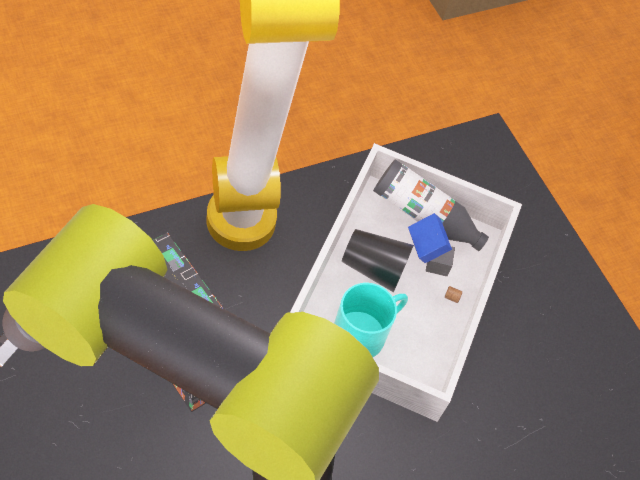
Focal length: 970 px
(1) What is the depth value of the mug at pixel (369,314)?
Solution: around 4.9 feet
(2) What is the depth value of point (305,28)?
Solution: around 3.3 feet
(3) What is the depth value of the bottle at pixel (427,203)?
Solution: around 5.1 feet
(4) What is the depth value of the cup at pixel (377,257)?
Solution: around 4.9 feet
